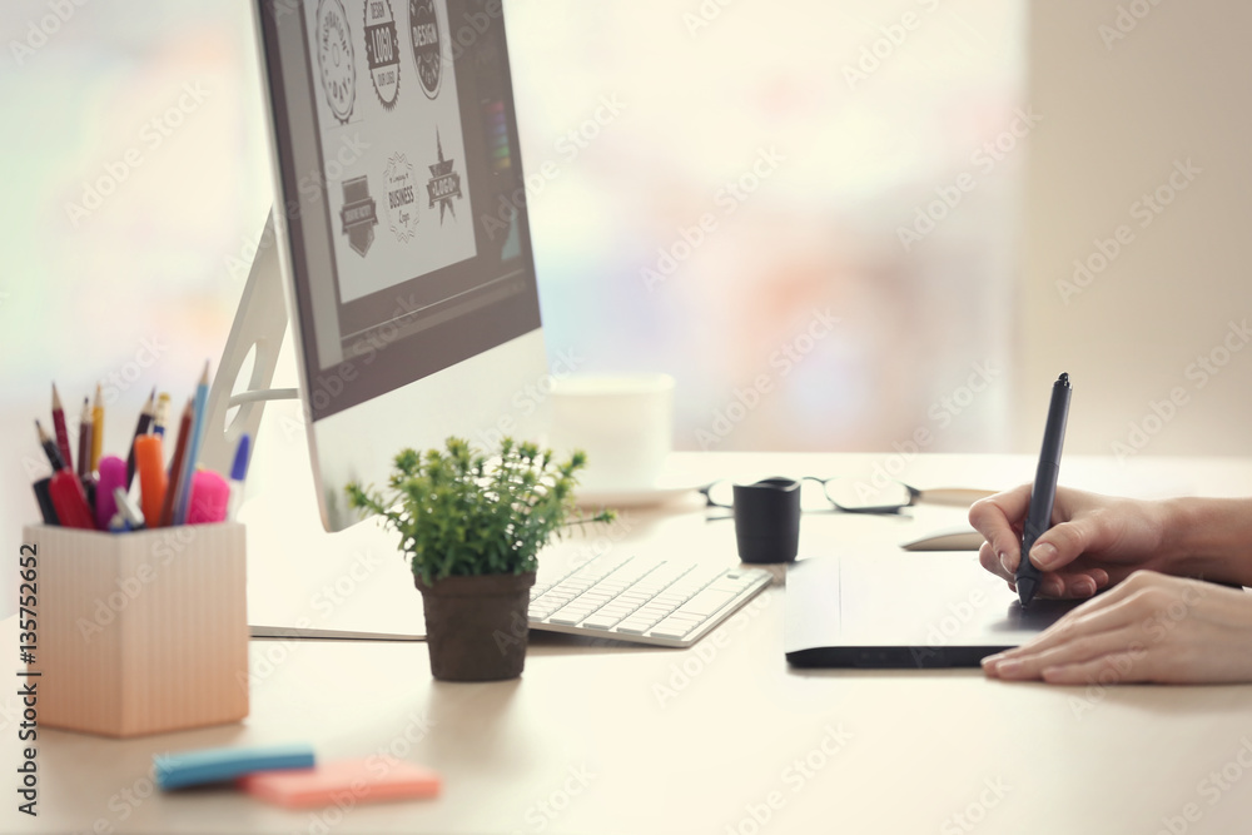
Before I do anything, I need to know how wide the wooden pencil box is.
0.11 m.
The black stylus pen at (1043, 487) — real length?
0.15 m.
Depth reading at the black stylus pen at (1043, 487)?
1.25 m.
